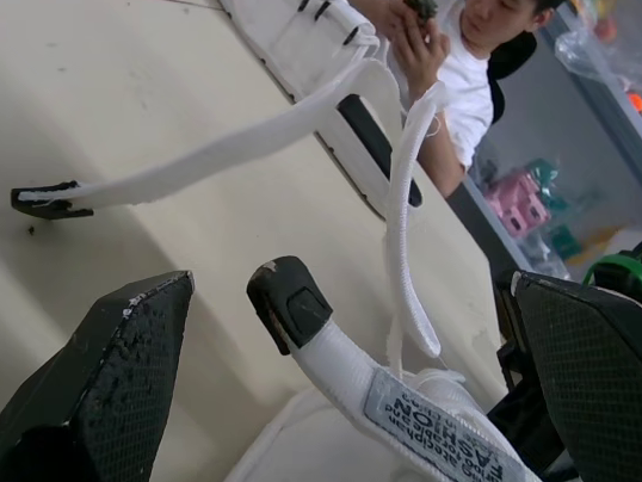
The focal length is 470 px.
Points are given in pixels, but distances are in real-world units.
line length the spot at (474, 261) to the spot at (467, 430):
0.53 m
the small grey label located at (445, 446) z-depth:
0.08 m
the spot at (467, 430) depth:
0.08 m
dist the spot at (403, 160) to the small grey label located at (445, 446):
0.06 m
